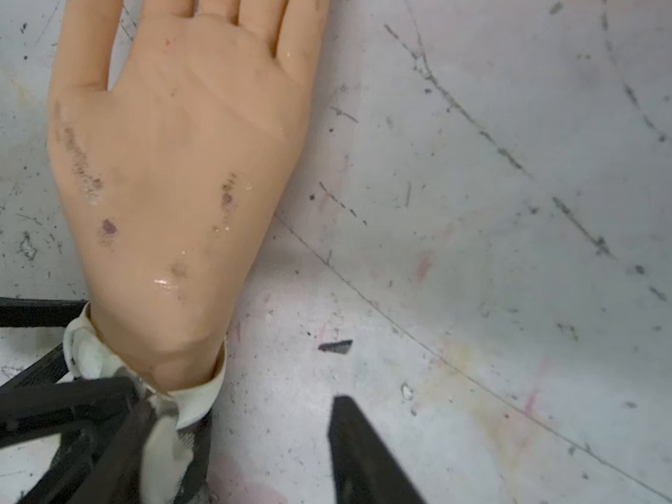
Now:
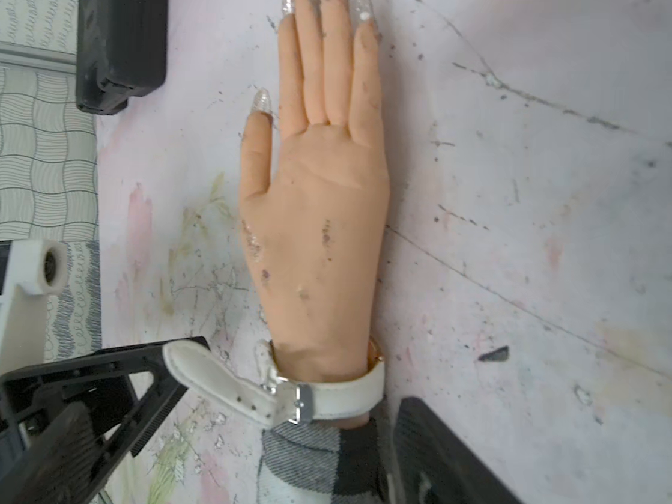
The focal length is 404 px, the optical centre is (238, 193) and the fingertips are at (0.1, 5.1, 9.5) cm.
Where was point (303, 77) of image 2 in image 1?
out of view
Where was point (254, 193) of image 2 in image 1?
[89, 83]
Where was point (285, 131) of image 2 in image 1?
out of view
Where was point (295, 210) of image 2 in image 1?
[173, 141]
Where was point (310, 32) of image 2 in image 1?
out of view
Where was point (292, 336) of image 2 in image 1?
[158, 327]
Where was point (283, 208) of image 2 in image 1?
[151, 130]
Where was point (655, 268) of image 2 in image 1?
[503, 300]
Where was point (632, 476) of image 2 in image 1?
[425, 454]
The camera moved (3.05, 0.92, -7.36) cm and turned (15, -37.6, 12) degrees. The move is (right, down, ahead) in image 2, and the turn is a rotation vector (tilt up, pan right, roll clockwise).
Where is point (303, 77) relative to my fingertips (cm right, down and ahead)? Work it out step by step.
Match in image 1: out of view, so can't triangulate
Estimated depth ~ 21.1 cm
Right of the camera ~ 3.4 cm
Down from the camera ~ -5.6 cm
From the fingertips = (right, down, depth) - fingertips = (3.4, -5.6, 21.1) - (0.1, 5.1, 9.5) = (3.3, -10.7, 11.6) cm
Between the fingers? no
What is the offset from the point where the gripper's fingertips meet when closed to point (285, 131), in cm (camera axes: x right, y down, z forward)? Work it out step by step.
Match in image 1: out of view, so can't triangulate
Estimated depth ~ 21.6 cm
Right of the camera ~ 2.5 cm
Down from the camera ~ -3.1 cm
From the fingertips = (right, down, depth) - fingertips = (2.5, -3.1, 21.6) - (0.1, 5.1, 9.5) = (2.4, -8.2, 12.1) cm
Between the fingers? no
